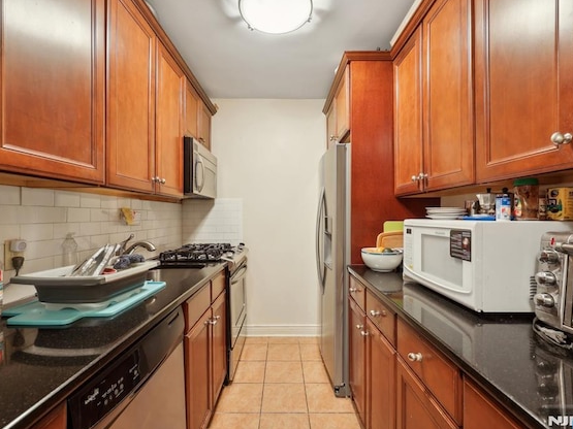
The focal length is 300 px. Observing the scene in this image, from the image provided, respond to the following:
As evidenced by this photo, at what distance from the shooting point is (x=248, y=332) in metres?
3.15

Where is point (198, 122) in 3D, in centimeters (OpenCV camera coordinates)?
(-79, -83, 266)

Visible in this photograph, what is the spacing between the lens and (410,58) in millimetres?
1863

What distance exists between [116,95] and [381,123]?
1.67 m

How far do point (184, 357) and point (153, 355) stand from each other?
0.41m

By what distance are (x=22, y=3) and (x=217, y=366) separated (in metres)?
1.96

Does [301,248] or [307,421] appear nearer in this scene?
[307,421]

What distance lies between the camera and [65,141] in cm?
107

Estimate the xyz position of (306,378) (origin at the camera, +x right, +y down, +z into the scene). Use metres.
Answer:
(0.15, 1.29, 2.32)

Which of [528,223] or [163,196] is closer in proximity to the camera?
[528,223]

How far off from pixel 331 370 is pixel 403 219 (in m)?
1.22

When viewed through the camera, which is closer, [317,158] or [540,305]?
[540,305]

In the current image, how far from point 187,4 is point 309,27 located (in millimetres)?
787

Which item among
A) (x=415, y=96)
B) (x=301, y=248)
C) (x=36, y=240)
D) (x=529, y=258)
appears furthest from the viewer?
(x=301, y=248)

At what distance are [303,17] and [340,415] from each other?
248 centimetres

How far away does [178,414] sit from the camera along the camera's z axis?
1235 mm

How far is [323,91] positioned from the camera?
9.82ft

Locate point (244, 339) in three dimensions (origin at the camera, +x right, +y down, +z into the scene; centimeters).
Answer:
(-43, 127, 297)

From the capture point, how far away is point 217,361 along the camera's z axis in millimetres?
1913

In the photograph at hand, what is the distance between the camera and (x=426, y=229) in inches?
56.8

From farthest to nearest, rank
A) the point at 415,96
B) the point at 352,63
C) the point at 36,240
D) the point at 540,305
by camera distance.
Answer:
the point at 352,63 > the point at 415,96 > the point at 36,240 > the point at 540,305

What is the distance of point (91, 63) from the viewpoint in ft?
3.94

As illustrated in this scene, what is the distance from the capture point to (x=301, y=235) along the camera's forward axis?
3162mm
